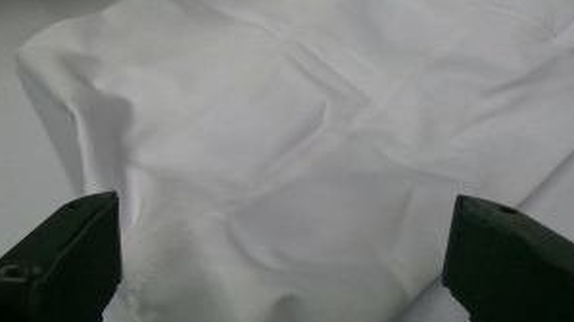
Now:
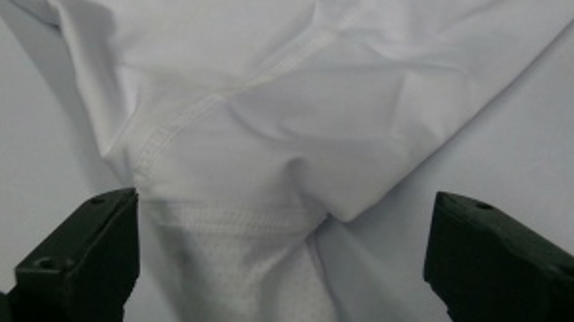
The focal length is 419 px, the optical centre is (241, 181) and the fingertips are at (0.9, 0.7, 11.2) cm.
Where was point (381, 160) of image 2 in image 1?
[381, 288]
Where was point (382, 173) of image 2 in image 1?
[382, 304]
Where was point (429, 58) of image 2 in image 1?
[441, 166]
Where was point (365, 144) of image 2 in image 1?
[365, 269]
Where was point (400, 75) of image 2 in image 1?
[408, 188]
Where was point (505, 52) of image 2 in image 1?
[523, 162]
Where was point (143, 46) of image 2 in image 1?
[155, 144]
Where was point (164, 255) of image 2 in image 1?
out of view
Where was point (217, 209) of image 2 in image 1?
out of view
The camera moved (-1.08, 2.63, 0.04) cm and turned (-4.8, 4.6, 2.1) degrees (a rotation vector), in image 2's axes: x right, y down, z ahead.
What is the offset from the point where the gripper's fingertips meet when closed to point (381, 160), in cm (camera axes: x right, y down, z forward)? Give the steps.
Match in image 1: (381, 288)
Lens distortion: small
Corrected for the turn = (381, 288) rotated by (4.8, -4.6, -2.1) degrees = (345, 245)
Shift in y = 245 - 160 = 85 px
Pixels from centre = 245 - 181 = 64 px
Depth = (focal length * move down - pixels from centre * move ahead) / shift = (419 * 2.63 - 64 * 0.04) / 85 = (1101.97 - 2.56) / 85 = 1099.41 / 85 = 12.9 cm
Right of the camera = (x - centre x) * depth / focal length = (381 - 241) * 12.9 / 419 = 4.3 cm
Down from the camera = (y - centre y) * depth / focal length = (160 - 181) * 12.9 / 419 = -0.6 cm
Offset = (right, down, depth) - fingertips = (4.3, -0.6, 12.9) - (0.9, 0.7, 11.2) = (3.4, -1.3, 1.7) cm
Between the fingers? no
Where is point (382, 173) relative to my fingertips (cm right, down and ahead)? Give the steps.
Match in image 1: (382, 304)
Lens distortion: small
Corrected for the turn = (382, 304) rotated by (4.8, -4.6, -2.1) degrees = (347, 260)
Shift in y = 260 - 173 = 87 px
Pixels from centre = 260 - 181 = 79 px
Depth = (focal length * move down - pixels from centre * move ahead) / shift = (419 * 2.63 - 79 * 0.04) / 87 = (1101.97 - 3.16) / 87 = 1098.81 / 87 = 12.6 cm
Right of the camera = (x - centre x) * depth / focal length = (382 - 241) * 12.6 / 419 = 4.2 cm
Down from the camera = (y - centre y) * depth / focal length = (173 - 181) * 12.6 / 419 = -0.2 cm
Offset = (right, down, depth) - fingertips = (4.2, -0.2, 12.6) - (0.9, 0.7, 11.2) = (3.3, -0.9, 1.4) cm
Between the fingers? no
